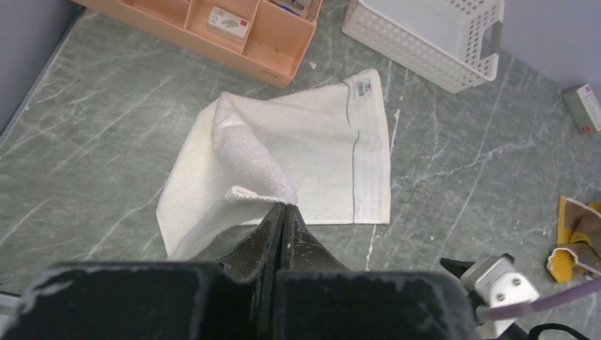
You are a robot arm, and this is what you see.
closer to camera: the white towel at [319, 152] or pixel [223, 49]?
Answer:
pixel [223, 49]
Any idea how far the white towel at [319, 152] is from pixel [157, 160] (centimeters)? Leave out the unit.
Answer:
23.6
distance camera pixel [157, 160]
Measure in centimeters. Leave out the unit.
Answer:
40.6
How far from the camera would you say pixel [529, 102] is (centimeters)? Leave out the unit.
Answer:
69.8
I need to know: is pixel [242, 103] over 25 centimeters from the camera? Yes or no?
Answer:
yes
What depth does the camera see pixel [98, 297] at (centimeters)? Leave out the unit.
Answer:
3.2
